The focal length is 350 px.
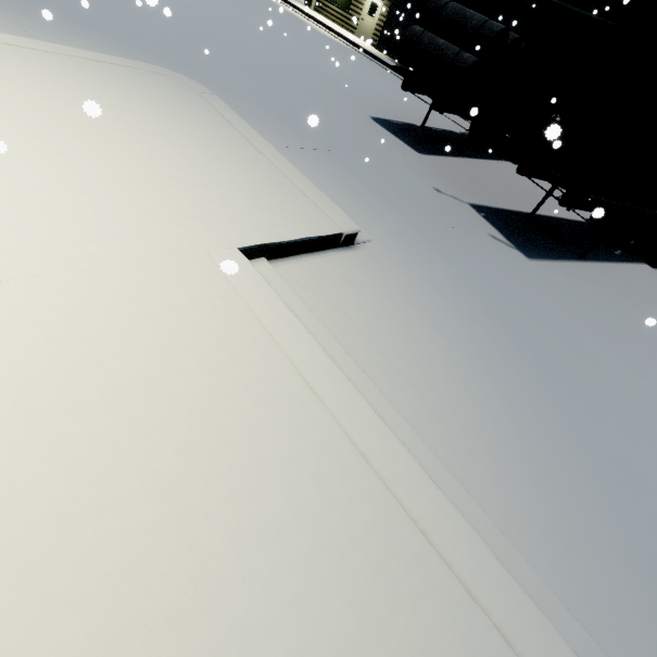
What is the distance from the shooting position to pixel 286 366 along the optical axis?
2.91m

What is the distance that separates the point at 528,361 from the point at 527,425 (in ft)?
4.00

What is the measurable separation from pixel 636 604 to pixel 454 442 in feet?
6.12

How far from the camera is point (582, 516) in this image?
3.23 m

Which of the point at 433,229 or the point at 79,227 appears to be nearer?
the point at 79,227

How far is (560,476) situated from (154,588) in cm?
371

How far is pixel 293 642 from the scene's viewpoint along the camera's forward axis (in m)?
1.75

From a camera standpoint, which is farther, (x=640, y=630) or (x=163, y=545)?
(x=640, y=630)

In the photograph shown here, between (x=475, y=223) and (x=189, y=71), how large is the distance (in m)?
7.30

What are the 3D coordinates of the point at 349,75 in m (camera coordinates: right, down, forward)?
(0.87, -10.51, 14.62)

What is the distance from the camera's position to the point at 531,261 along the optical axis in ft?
24.2

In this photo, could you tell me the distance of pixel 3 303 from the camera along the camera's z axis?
2449 millimetres

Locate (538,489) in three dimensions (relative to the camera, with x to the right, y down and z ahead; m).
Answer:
(2.02, 1.55, 3.29)

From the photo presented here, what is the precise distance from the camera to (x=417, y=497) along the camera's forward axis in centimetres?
246

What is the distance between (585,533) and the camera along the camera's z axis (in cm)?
313

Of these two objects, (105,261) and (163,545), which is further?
(105,261)

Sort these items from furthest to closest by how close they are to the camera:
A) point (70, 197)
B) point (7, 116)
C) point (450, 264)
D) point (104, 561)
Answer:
point (450, 264) → point (7, 116) → point (70, 197) → point (104, 561)

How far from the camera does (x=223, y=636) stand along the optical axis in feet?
5.47

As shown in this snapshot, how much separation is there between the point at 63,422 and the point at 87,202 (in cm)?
237

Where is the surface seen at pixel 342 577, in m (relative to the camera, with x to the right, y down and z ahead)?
(0.08, 1.46, 2.01)

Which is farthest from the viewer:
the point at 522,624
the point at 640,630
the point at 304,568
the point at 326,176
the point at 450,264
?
the point at 326,176

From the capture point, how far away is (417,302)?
4.75 meters

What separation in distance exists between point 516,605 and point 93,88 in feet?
25.0
